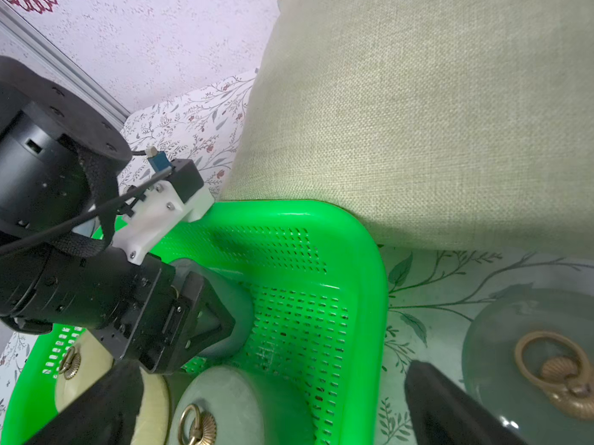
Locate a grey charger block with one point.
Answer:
No grey charger block in view.
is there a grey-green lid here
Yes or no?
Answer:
Yes.
